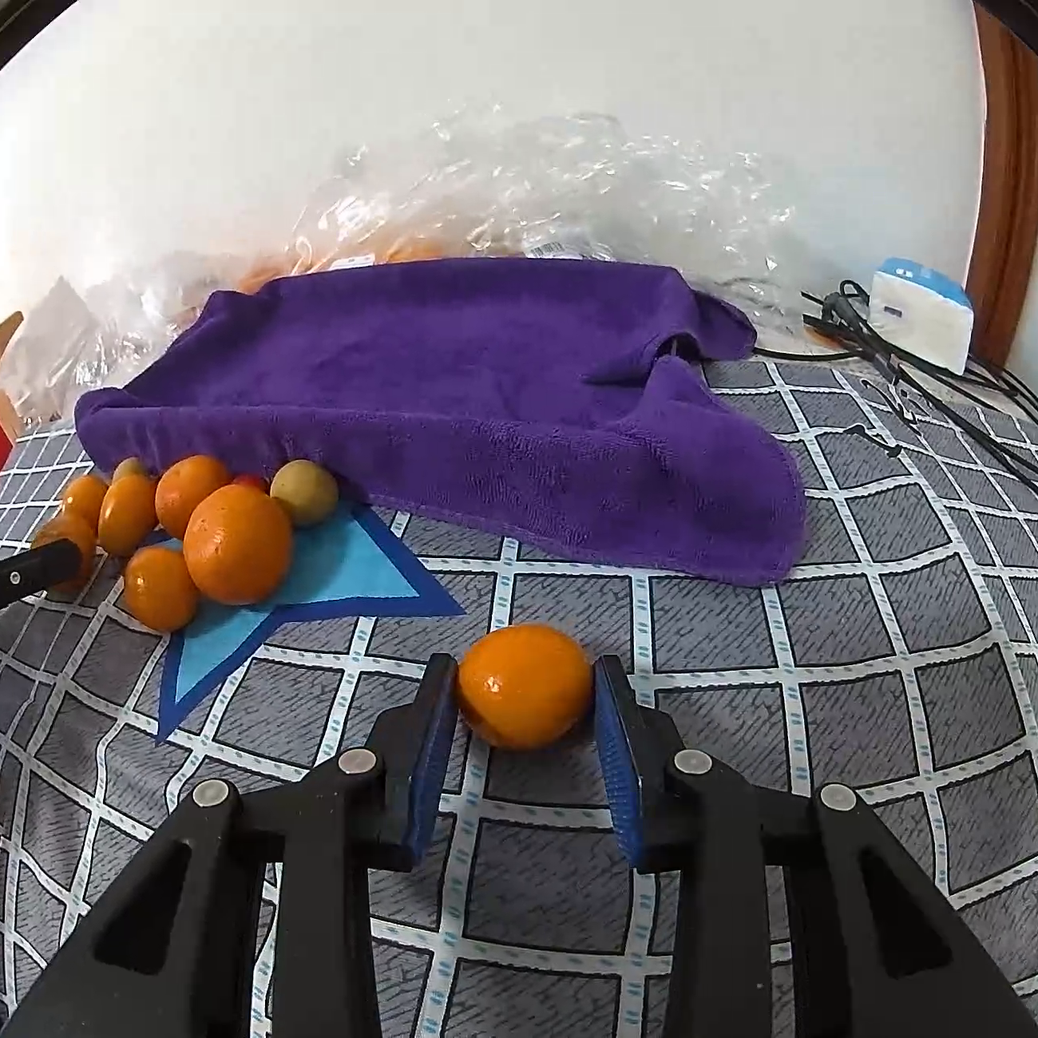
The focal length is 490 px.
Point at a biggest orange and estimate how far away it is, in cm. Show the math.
Pixel: (525, 675)
Edge pixels: (522, 625), (528, 749)
Apparent span = sqrt((528 - 522)**2 + (749 - 625)**2) = 124 px
Physical span ~ 2.9 cm
Depth = focal length * physical span / apparent span = 490 * 2.9 / 124 = 11.5 cm
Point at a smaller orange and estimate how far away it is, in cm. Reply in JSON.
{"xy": [162, 596], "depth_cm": 14.1}
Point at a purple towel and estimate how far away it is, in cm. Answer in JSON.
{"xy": [521, 398], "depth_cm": 22.1}
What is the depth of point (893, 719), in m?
0.105
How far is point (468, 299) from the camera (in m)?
0.310
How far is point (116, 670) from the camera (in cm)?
13.5
